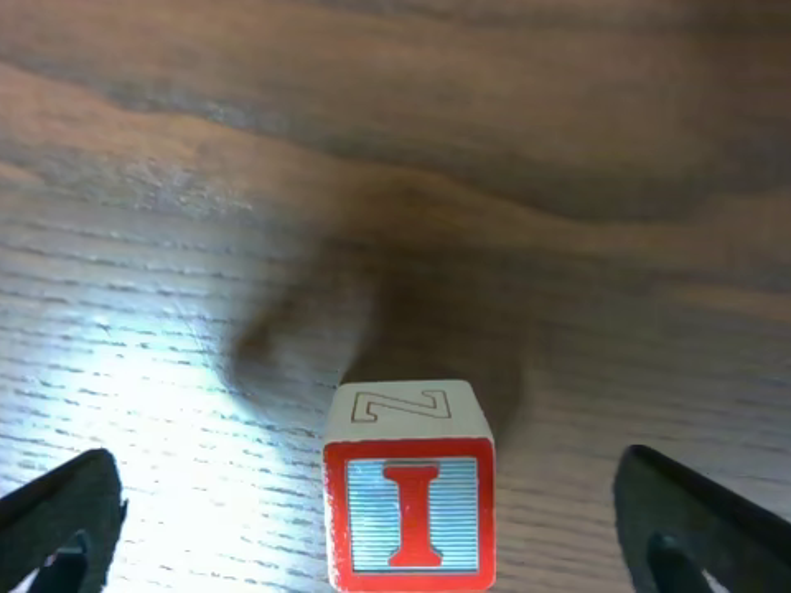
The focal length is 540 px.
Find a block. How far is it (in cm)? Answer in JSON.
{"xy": [409, 453], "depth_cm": 9.1}
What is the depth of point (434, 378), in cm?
12.0
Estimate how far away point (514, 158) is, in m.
0.112
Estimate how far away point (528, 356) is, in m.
0.119
